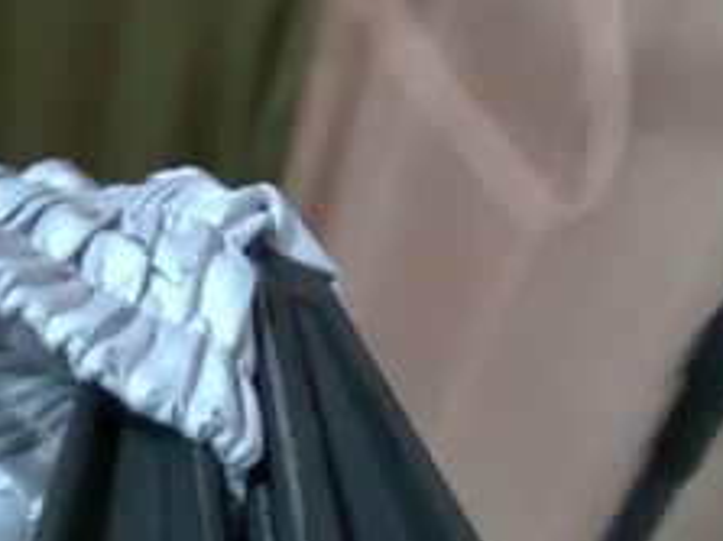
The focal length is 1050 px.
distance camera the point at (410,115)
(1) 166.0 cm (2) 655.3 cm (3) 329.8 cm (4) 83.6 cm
4
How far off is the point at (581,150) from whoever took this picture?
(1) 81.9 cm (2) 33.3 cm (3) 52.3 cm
1
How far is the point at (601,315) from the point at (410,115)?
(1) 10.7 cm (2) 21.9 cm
2
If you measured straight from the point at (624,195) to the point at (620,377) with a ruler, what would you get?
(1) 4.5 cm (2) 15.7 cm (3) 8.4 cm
2
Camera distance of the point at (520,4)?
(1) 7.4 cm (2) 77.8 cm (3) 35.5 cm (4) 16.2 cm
2
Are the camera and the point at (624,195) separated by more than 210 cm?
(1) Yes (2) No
2
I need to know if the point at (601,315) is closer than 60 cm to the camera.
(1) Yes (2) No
2
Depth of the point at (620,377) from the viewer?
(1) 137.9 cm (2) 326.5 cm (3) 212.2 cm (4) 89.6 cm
4
